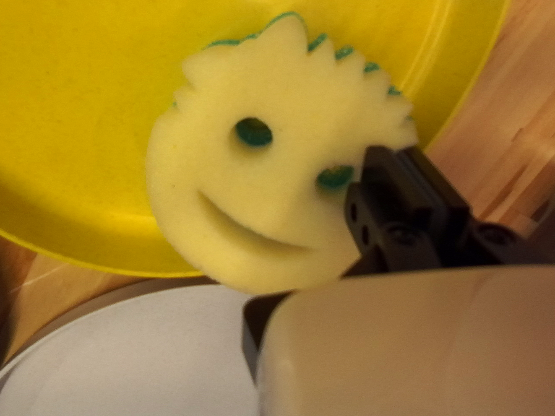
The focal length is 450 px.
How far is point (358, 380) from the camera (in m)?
0.064
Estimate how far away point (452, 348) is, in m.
0.066
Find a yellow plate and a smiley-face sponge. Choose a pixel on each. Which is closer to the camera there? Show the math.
Yellow plate: pixel (1, 63), depth ≈ 16.8 cm
Smiley-face sponge: pixel (275, 119), depth ≈ 14.8 cm
Compare the depths: 14.8 < 16.8
Answer: smiley-face sponge
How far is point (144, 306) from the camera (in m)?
0.240
